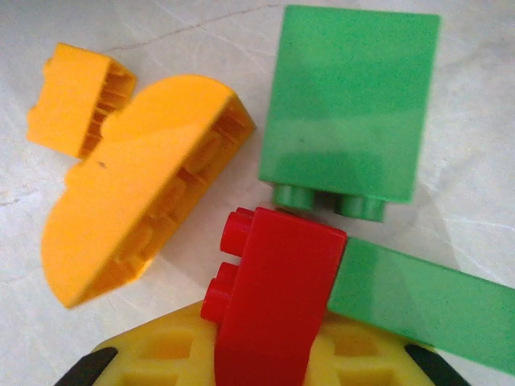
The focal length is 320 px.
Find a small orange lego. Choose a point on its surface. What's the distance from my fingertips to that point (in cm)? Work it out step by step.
Where the fingertips would meet: at (258, 313), depth ≈ 9.3 cm
Small orange lego: at (76, 108), depth ≈ 9.2 cm
Ahead = object depth − fingertip depth = 9.2 − 9.3 = -0.1 cm
Right of the fingertips ≈ -5.3 cm
Down from the fingertips ≈ -6.0 cm
Distance = √(ahead² + right² + down²) = √((-0.1)² + (-5.3)² + (-6.0)²) = 8.0 cm
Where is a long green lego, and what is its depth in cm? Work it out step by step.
Position in the image: (418, 301)
Edges: (420, 341), (444, 267)
Apparent span = √((444 − 420)² + (341 − 267)²) = 78 px
True span ≈ 1.6 cm
Depth = focal length × true span ÷ apparent span = 320 × 1.6 ÷ 78 = 6.6 cm
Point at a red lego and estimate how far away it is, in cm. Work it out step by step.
Position in the image: (278, 281)
Edges: (209, 287), (321, 320)
Apparent span = √((321 − 209)² + (320 − 287)²) = 117 px
True span ≈ 2.5 cm
Depth = focal length × true span ÷ apparent span = 320 × 2.5 ÷ 117 = 6.8 cm
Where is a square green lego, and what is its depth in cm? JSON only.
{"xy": [350, 105], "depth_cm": 6.4}
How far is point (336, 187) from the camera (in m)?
0.06
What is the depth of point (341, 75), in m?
0.07
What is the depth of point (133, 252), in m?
0.09
